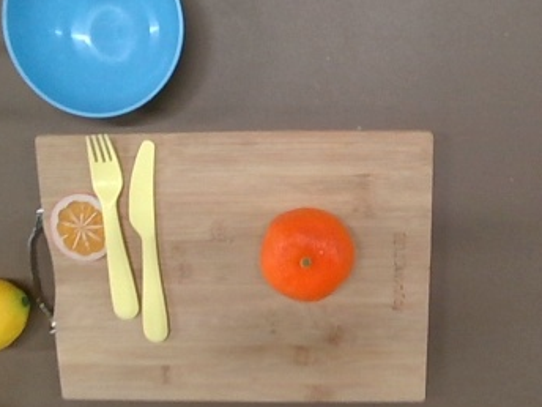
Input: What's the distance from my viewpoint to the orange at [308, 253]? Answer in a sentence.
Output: It's roughly 45.7cm from the lens.
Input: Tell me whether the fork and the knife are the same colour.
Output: Yes, the fork and the knife are both pale yellow.
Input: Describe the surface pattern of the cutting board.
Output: The cutting board has a light brown wood grain with a few darker marks.
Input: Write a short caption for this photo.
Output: Toy fruit and cutlery on a cutting board
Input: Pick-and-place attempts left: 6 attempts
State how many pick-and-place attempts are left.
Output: 6 attempts
